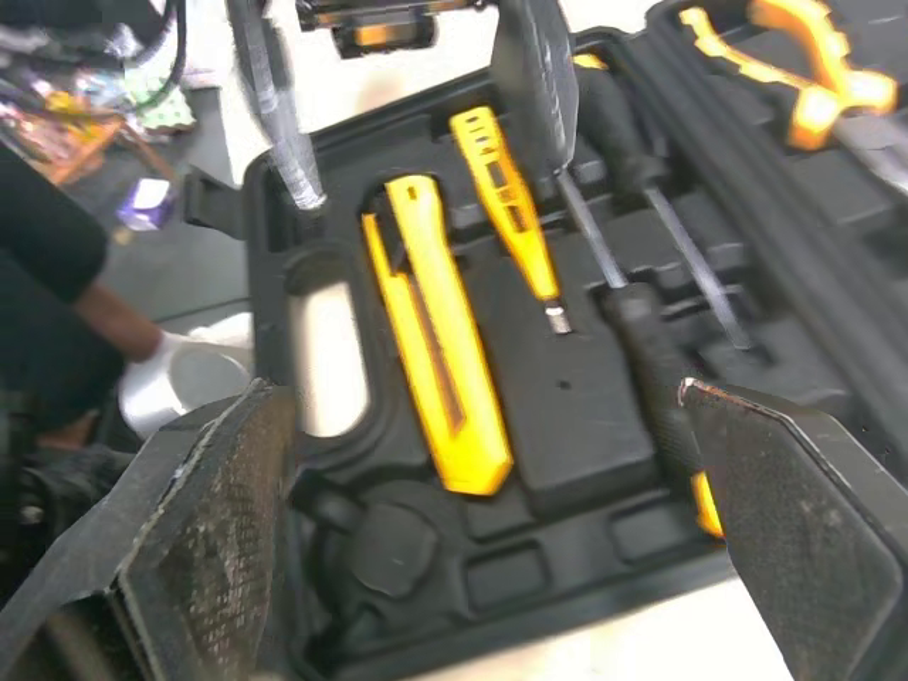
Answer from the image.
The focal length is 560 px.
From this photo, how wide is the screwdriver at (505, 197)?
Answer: ~0.7 in.
